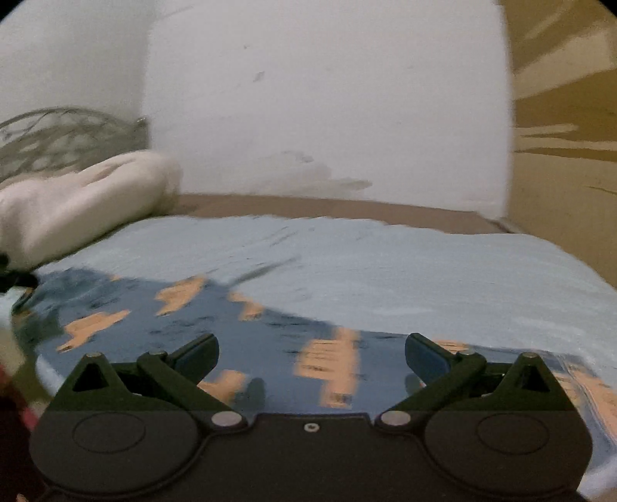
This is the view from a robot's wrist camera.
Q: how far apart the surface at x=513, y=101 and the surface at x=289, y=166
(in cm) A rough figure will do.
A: about 128 cm
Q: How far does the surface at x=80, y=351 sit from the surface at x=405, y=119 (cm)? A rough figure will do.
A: about 151 cm
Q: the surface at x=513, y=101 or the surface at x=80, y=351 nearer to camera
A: the surface at x=80, y=351
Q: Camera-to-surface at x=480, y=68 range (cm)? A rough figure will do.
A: about 104 cm
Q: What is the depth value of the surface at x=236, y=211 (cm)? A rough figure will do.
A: about 117 cm
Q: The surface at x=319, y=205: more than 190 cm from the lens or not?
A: no
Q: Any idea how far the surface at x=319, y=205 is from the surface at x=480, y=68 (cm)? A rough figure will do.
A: about 115 cm
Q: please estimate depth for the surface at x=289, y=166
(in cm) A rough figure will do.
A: about 152 cm
